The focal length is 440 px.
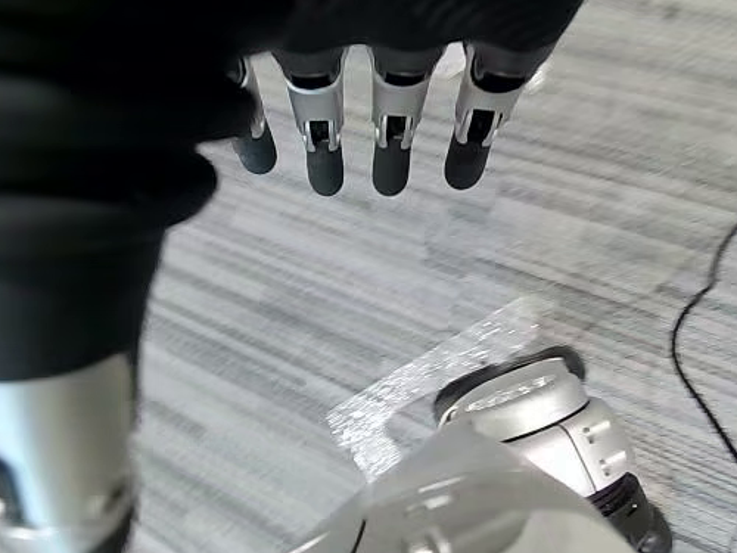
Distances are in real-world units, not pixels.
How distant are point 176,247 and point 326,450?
1.240 ft

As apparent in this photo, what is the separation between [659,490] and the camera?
1.653 feet

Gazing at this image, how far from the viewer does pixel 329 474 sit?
576 mm

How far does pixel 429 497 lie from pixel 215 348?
542 mm

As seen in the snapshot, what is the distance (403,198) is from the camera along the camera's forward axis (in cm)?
60.6

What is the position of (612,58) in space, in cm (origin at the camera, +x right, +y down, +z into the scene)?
(30.4, -27.3, 57.6)

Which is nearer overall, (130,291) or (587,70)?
(130,291)

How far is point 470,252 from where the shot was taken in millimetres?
576

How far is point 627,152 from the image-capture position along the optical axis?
1.829ft

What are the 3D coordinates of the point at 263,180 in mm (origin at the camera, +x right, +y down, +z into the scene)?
(-158, -143, 657)

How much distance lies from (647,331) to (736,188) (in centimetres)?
19.3

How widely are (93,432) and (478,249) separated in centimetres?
54.2

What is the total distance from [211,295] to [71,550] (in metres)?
0.603

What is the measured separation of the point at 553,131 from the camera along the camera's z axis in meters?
0.576

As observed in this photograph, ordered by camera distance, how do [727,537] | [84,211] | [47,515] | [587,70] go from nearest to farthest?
[84,211]
[47,515]
[727,537]
[587,70]

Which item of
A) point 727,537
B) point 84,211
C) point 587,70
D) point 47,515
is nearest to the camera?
point 84,211

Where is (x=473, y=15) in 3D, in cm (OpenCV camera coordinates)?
(1.6, -3.9, 6.8)

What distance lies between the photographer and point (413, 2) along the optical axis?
63mm

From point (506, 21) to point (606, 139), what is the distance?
22.69 inches

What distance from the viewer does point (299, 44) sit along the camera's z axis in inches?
2.71

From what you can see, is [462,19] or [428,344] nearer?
[462,19]

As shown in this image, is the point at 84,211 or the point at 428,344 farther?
the point at 428,344

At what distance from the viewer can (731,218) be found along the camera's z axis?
0.529 metres
